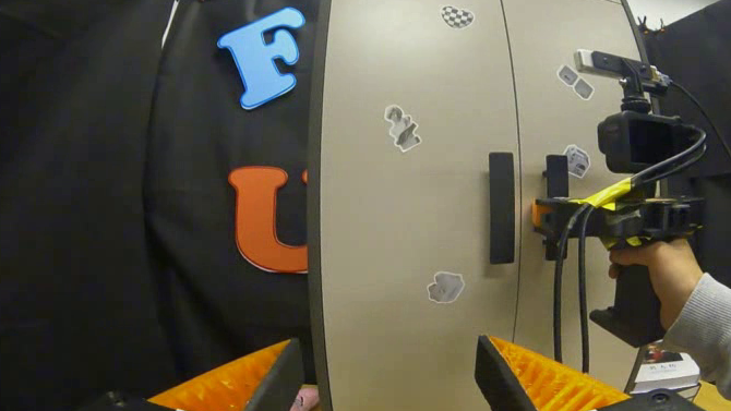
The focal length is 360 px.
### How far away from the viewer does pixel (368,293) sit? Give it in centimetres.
Around 41.4 centimetres.

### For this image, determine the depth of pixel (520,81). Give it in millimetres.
Around 402 millimetres.

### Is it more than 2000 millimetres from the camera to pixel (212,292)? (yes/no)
No.

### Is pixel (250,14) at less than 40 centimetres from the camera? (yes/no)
No.

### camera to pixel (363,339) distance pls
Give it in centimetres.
Around 41.5 centimetres.

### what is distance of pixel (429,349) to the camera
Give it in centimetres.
Around 41.1 centimetres.

